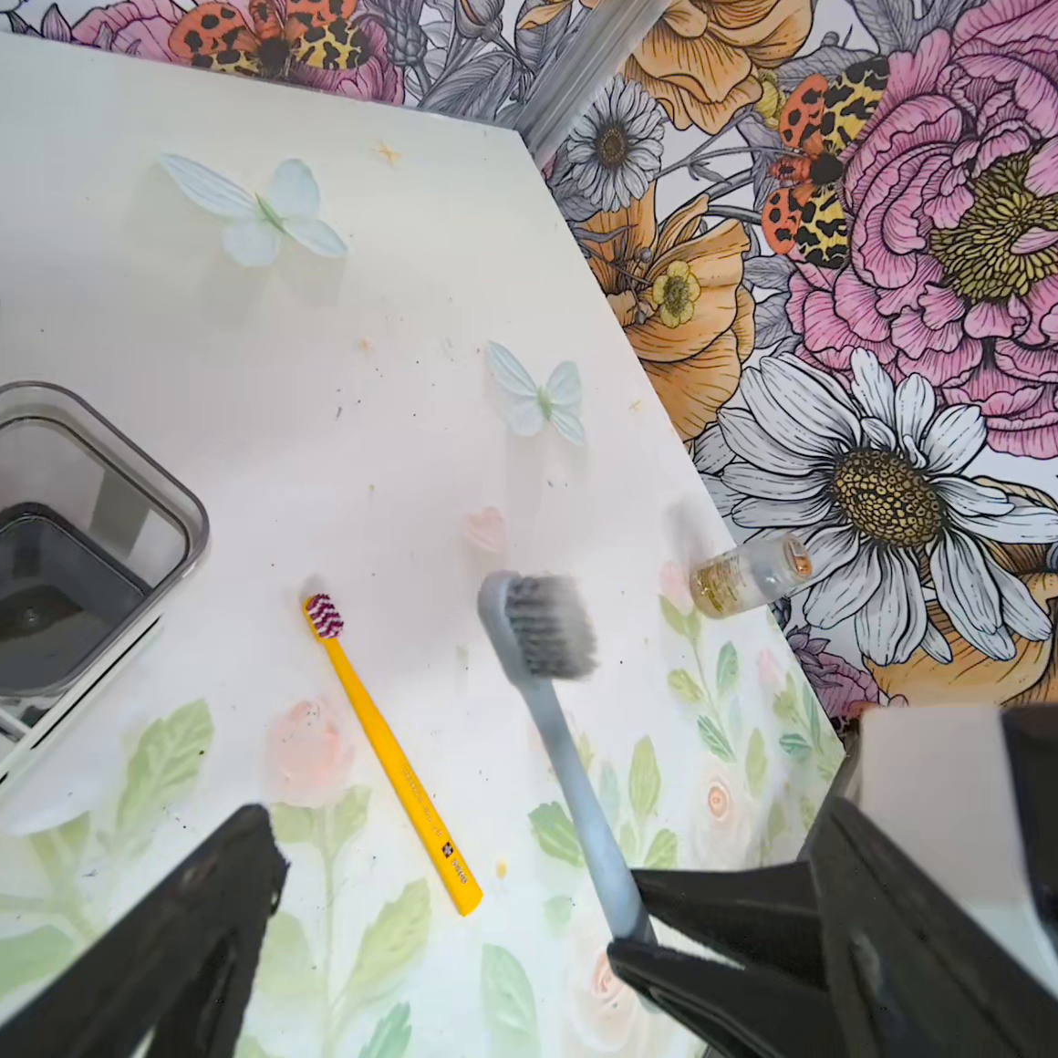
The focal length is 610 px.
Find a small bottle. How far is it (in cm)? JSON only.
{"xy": [754, 573], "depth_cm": 52.0}
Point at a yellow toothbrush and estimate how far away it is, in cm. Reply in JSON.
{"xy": [323, 615], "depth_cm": 33.0}
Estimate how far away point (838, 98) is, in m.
0.534
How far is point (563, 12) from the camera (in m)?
0.600
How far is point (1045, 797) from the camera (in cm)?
8.0
